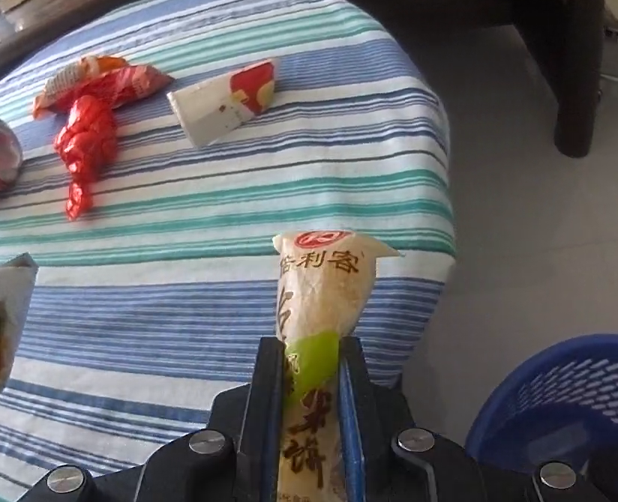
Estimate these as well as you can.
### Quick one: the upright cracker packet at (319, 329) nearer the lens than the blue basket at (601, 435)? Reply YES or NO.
YES.

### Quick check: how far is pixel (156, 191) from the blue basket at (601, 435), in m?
0.553 m.

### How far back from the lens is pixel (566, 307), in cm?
62.0 cm.

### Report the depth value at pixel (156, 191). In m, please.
0.291 m.

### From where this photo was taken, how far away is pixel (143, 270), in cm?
25.5 cm.

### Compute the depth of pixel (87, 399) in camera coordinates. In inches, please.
8.5 in.

